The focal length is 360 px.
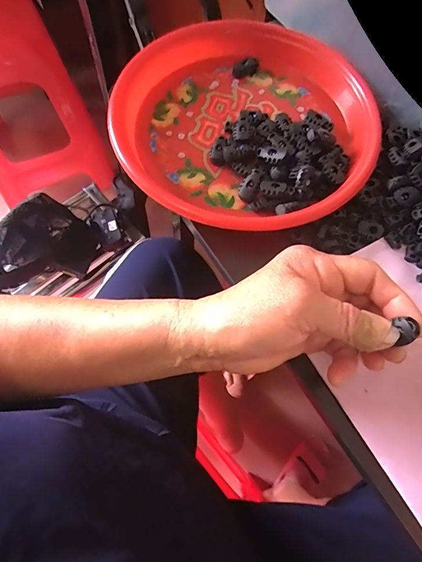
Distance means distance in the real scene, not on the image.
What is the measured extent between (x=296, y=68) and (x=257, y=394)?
27.73 inches

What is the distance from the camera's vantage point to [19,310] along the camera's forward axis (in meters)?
0.270

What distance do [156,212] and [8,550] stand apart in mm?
985

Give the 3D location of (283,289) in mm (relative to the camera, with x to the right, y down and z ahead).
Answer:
(42, 5, 211)

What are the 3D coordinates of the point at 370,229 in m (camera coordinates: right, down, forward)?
(0.133, -0.043, 0.302)

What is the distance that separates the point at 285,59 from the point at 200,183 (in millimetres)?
171

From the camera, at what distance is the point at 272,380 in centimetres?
86.9

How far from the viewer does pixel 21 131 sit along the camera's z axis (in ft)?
4.345

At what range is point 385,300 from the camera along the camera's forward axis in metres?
0.227

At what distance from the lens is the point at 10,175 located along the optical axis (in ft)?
3.657

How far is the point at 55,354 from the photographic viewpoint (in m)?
0.256

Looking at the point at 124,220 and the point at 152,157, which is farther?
the point at 124,220

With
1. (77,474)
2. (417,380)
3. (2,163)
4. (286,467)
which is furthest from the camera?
(2,163)

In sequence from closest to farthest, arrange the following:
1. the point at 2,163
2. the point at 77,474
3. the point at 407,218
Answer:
the point at 77,474, the point at 407,218, the point at 2,163

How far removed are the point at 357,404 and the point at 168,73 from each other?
350 millimetres

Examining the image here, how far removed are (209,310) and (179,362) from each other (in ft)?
0.143

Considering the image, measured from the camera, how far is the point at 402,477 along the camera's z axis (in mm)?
237

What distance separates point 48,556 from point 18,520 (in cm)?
2.1

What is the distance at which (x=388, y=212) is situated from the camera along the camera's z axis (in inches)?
12.32

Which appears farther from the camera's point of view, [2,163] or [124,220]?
[2,163]

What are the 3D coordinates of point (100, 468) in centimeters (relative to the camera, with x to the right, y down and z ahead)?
(-6.6, 11.3, 21.8)

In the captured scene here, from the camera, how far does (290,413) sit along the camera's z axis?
33.93 inches
